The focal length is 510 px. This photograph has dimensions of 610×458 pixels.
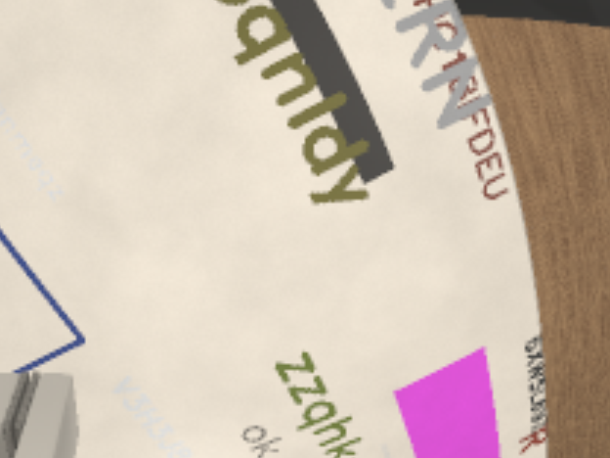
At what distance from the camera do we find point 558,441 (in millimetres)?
1660

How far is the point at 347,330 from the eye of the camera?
0.188m

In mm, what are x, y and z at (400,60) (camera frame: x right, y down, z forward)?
(32, -53, 155)

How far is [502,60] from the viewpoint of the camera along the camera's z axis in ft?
3.543

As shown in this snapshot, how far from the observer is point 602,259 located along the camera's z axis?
1.360 m

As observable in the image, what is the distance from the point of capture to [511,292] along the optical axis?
19.8 centimetres

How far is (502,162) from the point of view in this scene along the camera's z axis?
0.575 feet

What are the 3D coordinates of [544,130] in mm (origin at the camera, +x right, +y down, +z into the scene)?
(605, -248, 1165)

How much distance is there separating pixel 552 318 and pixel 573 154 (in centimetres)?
47.9

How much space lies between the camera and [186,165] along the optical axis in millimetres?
153

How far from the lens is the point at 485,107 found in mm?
166

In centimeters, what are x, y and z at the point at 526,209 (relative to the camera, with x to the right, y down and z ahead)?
(57.8, -6.2, 123.6)

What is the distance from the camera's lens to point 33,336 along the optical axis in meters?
0.163
